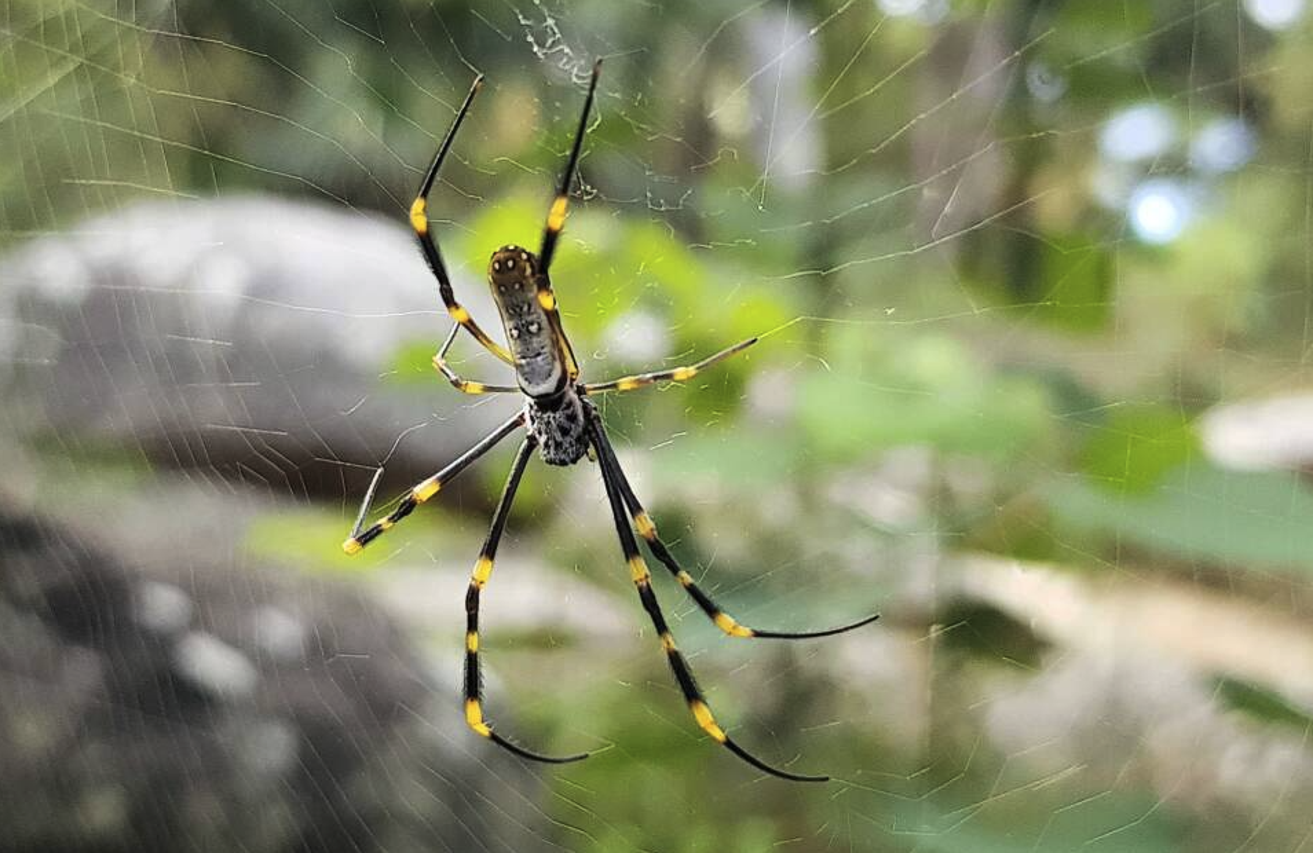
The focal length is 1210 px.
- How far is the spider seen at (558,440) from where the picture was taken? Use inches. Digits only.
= 7.1
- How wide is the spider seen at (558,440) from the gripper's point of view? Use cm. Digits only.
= 6.7
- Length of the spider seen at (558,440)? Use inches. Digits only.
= 4.3
